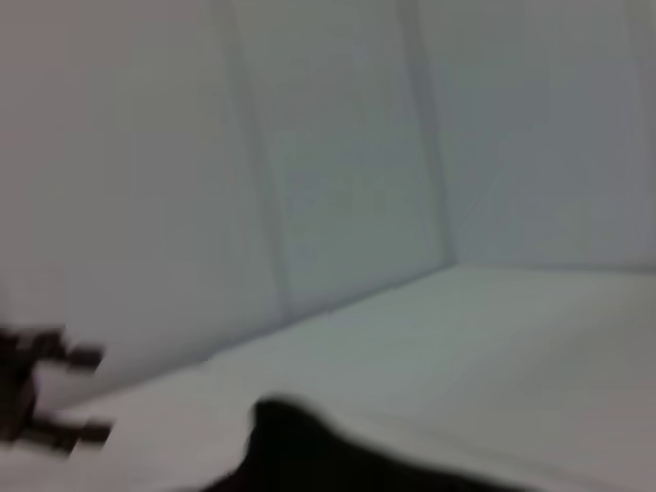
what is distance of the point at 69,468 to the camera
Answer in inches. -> 21.7 inches.
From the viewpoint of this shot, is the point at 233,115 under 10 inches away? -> No.
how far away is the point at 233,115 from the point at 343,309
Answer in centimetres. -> 33.6 centimetres.
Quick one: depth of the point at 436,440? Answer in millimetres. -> 513 millimetres.
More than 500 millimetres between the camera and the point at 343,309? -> Yes.
